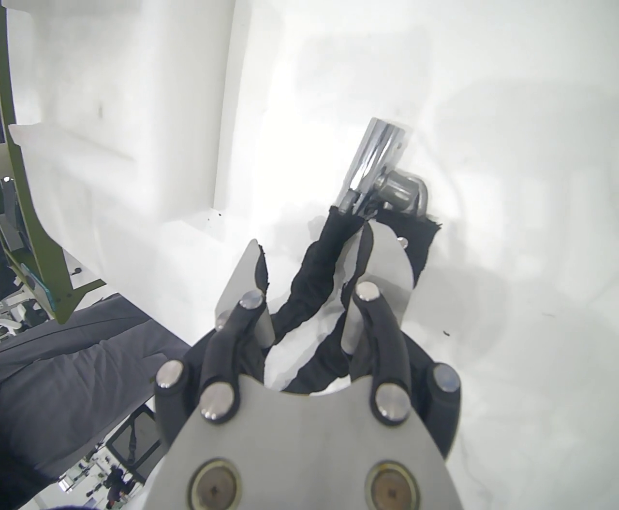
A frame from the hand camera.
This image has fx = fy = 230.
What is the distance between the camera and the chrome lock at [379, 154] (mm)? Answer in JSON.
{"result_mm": 116}
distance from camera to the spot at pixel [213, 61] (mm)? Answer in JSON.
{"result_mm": 133}
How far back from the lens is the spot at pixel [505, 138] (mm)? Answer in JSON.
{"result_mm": 103}
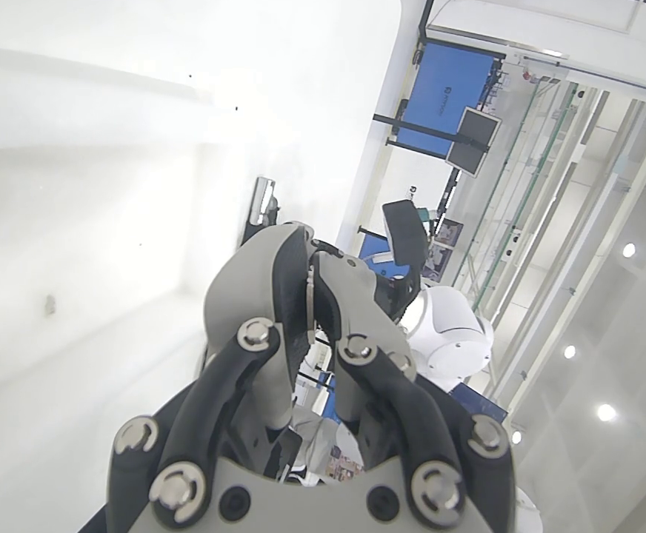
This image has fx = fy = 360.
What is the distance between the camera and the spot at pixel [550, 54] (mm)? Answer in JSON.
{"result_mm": 3449}
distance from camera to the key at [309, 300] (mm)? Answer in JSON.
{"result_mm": 121}
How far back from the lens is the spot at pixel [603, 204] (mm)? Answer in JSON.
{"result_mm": 4528}
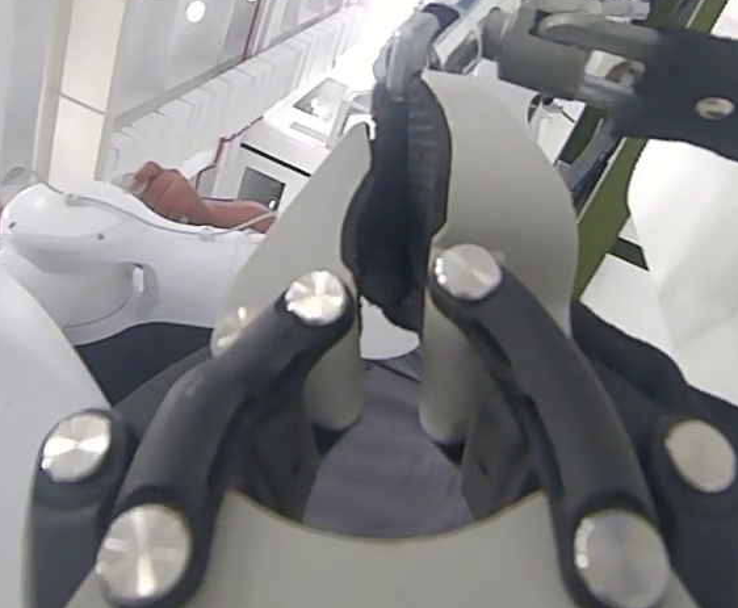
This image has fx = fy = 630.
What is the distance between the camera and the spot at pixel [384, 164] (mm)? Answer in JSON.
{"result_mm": 118}
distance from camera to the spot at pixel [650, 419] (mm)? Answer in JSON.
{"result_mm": 78}
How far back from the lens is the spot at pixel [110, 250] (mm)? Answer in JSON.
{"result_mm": 535}
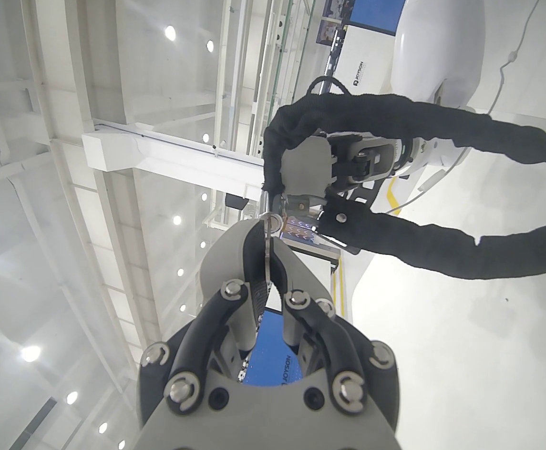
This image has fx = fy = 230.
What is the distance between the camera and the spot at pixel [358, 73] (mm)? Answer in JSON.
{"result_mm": 3563}
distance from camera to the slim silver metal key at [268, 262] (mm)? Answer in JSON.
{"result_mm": 114}
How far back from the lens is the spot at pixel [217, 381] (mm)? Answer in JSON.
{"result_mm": 62}
